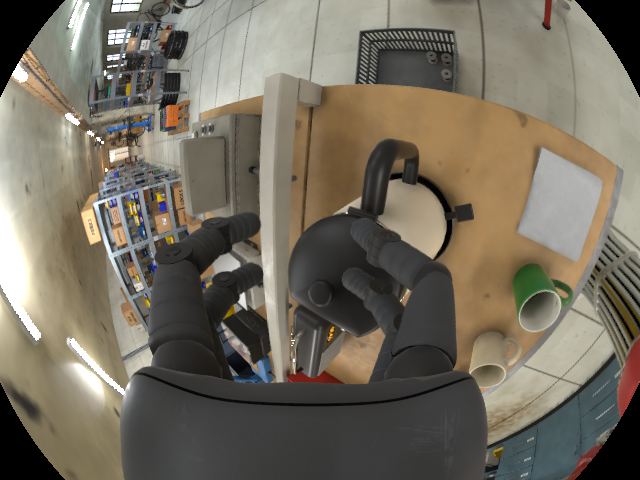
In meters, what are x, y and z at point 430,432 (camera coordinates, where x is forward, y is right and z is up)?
(0.021, 0.018, -0.031)

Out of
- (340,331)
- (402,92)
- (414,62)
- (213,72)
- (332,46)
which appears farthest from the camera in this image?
(213,72)

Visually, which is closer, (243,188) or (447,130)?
(447,130)

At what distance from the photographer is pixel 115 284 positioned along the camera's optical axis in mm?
3844

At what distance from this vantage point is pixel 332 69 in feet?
3.777

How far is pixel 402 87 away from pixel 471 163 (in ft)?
0.581

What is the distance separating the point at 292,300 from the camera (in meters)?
0.685

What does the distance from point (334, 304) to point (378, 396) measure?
15.5 centimetres

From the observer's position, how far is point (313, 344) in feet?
1.382

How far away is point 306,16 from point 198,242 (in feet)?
6.832

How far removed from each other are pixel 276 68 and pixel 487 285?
6.777ft

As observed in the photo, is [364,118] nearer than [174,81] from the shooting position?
Yes

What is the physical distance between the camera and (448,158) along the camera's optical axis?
0.287 metres

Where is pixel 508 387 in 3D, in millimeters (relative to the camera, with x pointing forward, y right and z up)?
(966, 1630, -1276)

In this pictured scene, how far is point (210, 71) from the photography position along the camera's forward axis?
1979 millimetres

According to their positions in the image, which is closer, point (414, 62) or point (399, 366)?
point (399, 366)

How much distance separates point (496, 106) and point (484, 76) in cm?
100.5

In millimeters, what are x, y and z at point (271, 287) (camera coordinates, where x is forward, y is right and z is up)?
(508, -121, -118)

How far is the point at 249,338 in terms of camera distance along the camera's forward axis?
31.06 inches

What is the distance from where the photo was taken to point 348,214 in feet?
0.624

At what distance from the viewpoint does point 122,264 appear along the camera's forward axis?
3.180 metres

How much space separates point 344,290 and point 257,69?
226.7 centimetres

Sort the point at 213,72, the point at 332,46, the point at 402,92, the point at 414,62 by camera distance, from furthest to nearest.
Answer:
the point at 213,72 > the point at 332,46 > the point at 414,62 > the point at 402,92
